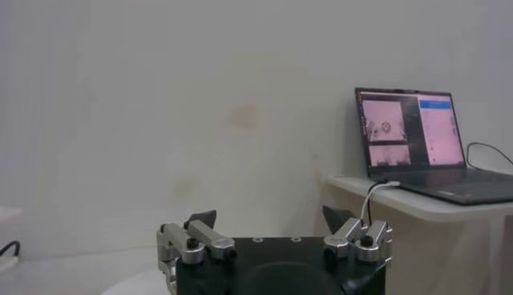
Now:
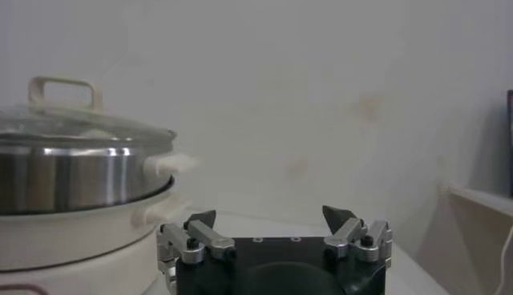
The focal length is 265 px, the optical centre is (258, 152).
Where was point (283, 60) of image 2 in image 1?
[145, 81]
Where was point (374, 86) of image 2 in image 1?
[242, 97]
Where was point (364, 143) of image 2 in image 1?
[243, 152]
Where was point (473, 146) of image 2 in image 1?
[337, 139]
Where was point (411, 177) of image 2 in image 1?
[292, 176]
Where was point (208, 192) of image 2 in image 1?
[84, 235]
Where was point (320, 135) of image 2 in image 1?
[198, 151]
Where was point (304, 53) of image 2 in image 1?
[167, 71]
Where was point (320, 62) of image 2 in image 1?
[185, 80]
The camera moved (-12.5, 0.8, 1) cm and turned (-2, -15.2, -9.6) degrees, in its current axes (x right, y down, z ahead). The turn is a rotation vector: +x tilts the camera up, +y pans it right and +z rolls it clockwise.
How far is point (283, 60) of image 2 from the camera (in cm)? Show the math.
Match in image 1: (145, 81)
Lens distortion: small
Corrected for the turn = (145, 81) rotated by (2, 15.2, 9.6) degrees = (233, 65)
Shift in x = 233 - 283 = -50 px
Pixels from centre = 233 - 258 = -25 px
Depth = (focal length * move right - pixels from centre * move ahead) / shift = (265 * (-12.5) - (-25) * 1) / (-50) = (-3312.5 - (-25)) / (-50) = -3287.5 / (-50) = 65.8 cm
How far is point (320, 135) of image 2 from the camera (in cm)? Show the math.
Match in image 1: (198, 151)
Lens distortion: small
Corrected for the turn = (198, 151) rotated by (2, 15.2, 9.6) degrees = (271, 138)
Shift in x = 271 - 320 = -49 px
Pixels from centre = 271 - 258 = 13 px
Depth = (focal length * move right - pixels from centre * move ahead) / shift = (265 * (-12.5) - 13 * 1) / (-49) = (-3312.5 - 13) / (-49) = -3325.5 / (-49) = 67.9 cm
